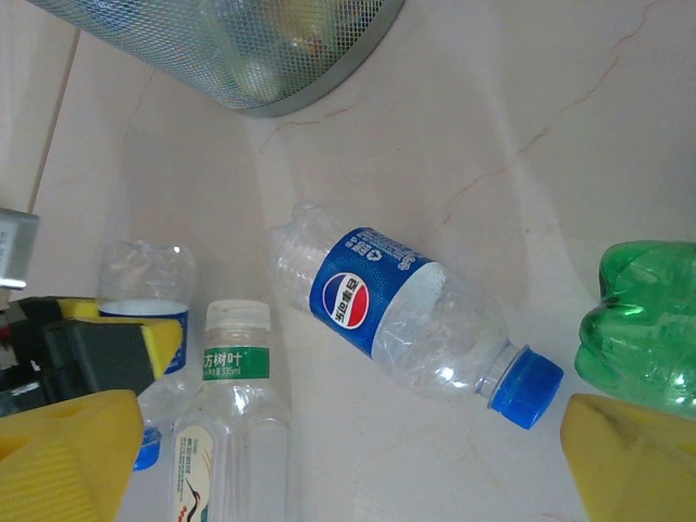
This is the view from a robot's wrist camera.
Direction check: does moving the green bottle at pixel (x=636, y=353) to the blue-capped bottle at pixel (x=433, y=332) mean going left or right in the image? Return JSON.
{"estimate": "left"}
Is the width of the blue-capped bottle at pixel (x=433, y=332) over 3 inches? Return JSON.
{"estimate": false}
